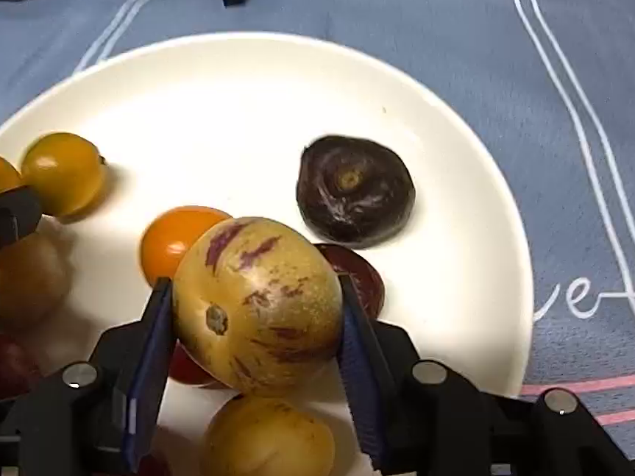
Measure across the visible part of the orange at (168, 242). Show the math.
True span ~ 3.1 cm
Endpoints: (142, 270), (203, 207)
Span in pixels = sqrt((203 - 142)**2 + (270 - 207)**2) = 88 px
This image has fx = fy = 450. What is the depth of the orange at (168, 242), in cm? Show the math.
Distance from the camera = focal length * true span / span in pixels = 450 * 3.1 / 88 = 15.9 cm
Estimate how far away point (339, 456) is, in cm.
12.3
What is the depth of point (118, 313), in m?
0.172
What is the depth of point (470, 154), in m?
0.162
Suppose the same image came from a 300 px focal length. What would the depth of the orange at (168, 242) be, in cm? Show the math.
Distance from the camera = focal length * true span / span in pixels = 300 * 3.1 / 88 = 10.6 cm
